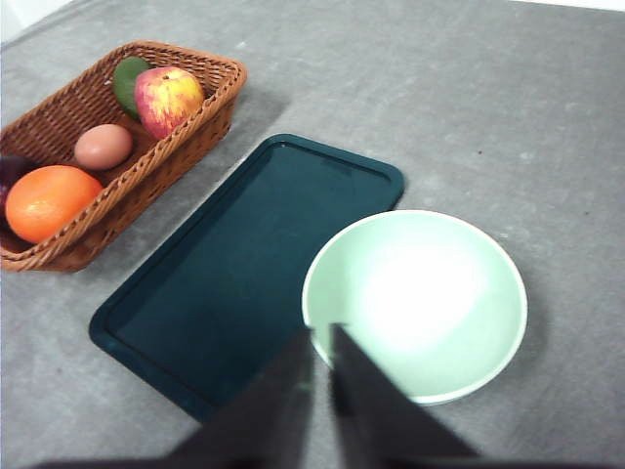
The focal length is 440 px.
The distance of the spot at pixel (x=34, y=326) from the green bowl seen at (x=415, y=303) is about 31.5 centimetres.
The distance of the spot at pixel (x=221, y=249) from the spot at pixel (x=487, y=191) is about 24.1 centimetres.
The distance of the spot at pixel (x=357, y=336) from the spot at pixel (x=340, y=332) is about 21.5 centimetres.
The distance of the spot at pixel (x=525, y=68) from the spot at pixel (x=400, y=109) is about 14.8 centimetres.
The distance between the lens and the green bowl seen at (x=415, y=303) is 33.8 centimetres.
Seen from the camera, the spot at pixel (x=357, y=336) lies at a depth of 32.7 centimetres.
